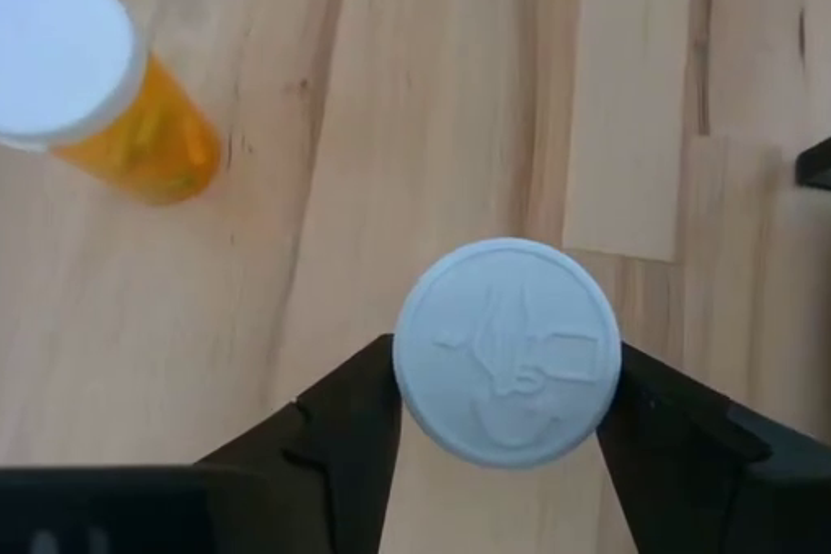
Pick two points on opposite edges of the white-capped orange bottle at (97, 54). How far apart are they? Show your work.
Actual span ≈ 4.1 cm
Endpoints: (57, 154), (119, 1)
Span in pixels = √((119 - 57)² + (154 - 1)²) = 165 px
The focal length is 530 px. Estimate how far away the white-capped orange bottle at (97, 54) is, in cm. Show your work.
Distance = focal length · actual span / span in pixels = 530 · 4.1 / 165 = 13.2 cm
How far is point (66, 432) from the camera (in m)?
0.173
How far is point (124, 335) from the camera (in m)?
0.180
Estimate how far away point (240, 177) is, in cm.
19.3
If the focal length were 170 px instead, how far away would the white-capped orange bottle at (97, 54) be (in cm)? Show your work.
Distance = focal length · actual span / span in pixels = 170 · 4.1 / 165 = 4.2 cm
